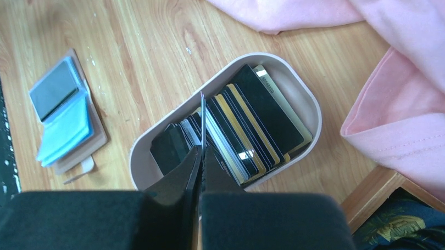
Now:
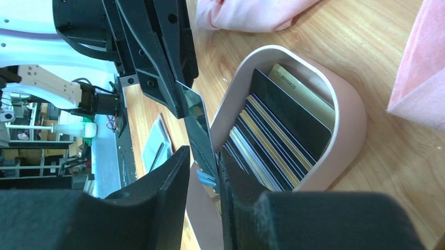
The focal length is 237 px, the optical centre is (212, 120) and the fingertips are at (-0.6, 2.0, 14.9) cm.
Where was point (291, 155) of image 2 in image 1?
[262, 147]
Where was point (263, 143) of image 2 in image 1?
[236, 129]
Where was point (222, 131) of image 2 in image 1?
[189, 106]
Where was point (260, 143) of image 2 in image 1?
[232, 128]
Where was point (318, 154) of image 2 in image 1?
[286, 151]
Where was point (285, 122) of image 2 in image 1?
[263, 119]
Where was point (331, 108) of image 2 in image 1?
[298, 118]
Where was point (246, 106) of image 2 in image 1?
[224, 92]
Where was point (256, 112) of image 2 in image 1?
[235, 101]
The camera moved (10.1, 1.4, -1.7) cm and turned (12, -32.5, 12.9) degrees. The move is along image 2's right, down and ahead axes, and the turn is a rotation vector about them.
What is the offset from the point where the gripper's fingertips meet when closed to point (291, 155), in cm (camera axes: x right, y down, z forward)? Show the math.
Same point in image 1: (262, 147)
Lens distortion: small
Corrected for the turn = (262, 147) rotated by (-12, 32.5, -12.9) degrees = (468, 184)
Disparity in x = 468 - 291 = 177 px
Pixels from centre = 468 - 212 = 256 px
Depth = (focal length × move right - pixels from centre × move ahead) / disparity = (237 × 10.1 - 256 × (-1.7)) / 177 = (2393.7 - (-435.2)) / 177 = 2828.9 / 177 = 16.0 cm
Right of the camera = (x - centre x) × depth / focal length = (291 - 212) × 16.0 / 237 = 5.3 cm
Down from the camera = (y - centre y) × depth / focal length = (155 - 120) × 16.0 / 237 = 2.4 cm
From the fingertips = (right, down, depth) - fingertips = (5.3, 2.4, 16.0) - (-0.6, 2.0, 14.9) = (5.9, 0.4, 1.1) cm
Is that point where the fingertips would close? no
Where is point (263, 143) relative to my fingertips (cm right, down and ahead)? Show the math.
Same point in image 1: (236, 129)
Lens distortion: small
Corrected for the turn = (236, 129) rotated by (-12, 32.5, -12.9) degrees = (411, 164)
Disparity in x = 411 - 263 = 148 px
Pixels from centre = 411 - 212 = 199 px
Depth = (focal length × move right - pixels from centre × move ahead) / disparity = (237 × 10.1 - 199 × (-1.7)) / 148 = (2393.7 - (-338.3)) / 148 = 2732 / 148 = 18.5 cm
Right of the camera = (x - centre x) × depth / focal length = (263 - 212) × 18.5 / 237 = 4.0 cm
Down from the camera = (y - centre y) × depth / focal length = (143 - 120) × 18.5 / 237 = 1.8 cm
From the fingertips = (right, down, depth) - fingertips = (4.0, 1.8, 18.5) - (-0.6, 2.0, 14.9) = (4.6, -0.2, 3.6) cm
Is that point where the fingertips would close? no
